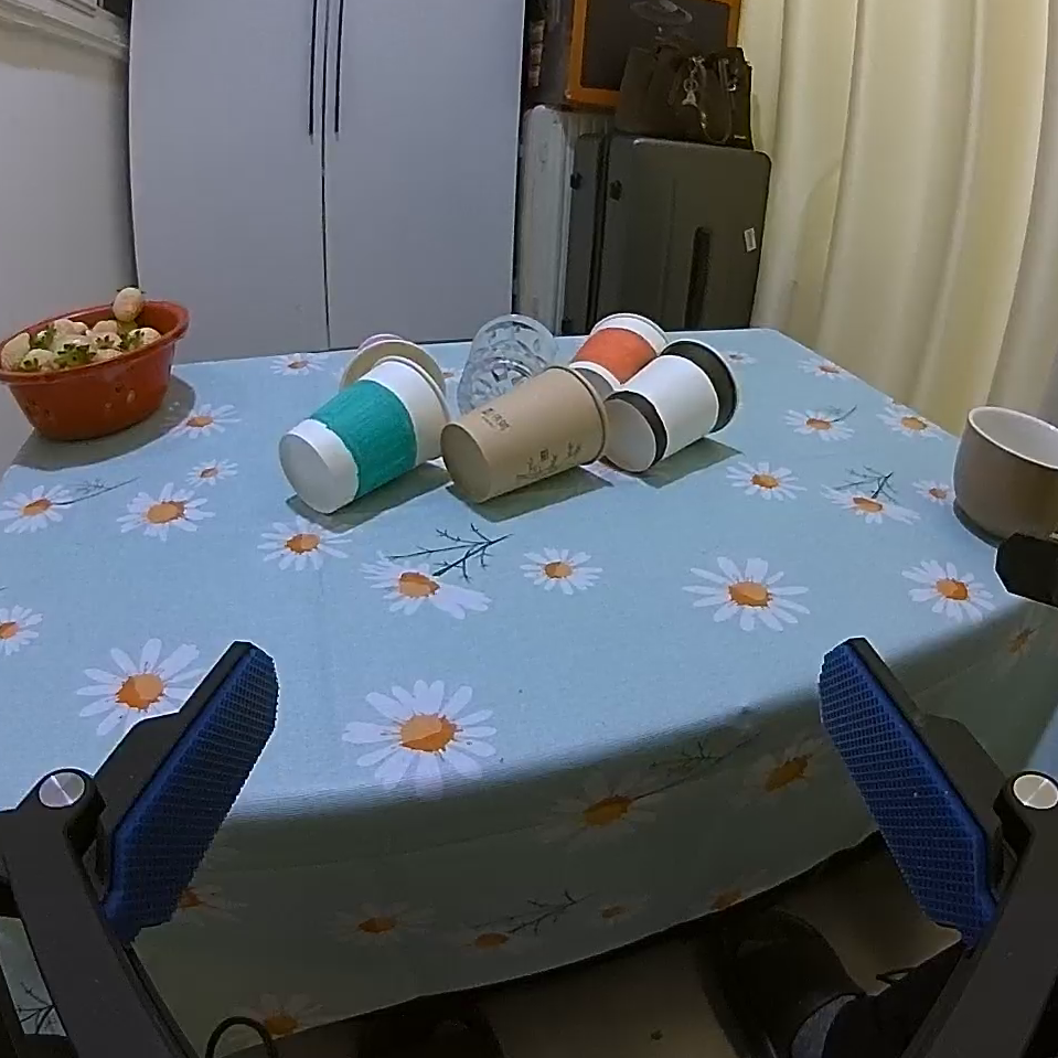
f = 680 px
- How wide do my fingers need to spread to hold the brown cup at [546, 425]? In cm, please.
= 5.6
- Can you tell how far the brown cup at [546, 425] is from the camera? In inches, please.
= 16.0
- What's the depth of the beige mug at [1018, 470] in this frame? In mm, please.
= 366
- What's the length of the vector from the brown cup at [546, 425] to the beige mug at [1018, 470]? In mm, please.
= 308
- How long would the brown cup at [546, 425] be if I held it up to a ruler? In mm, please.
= 104
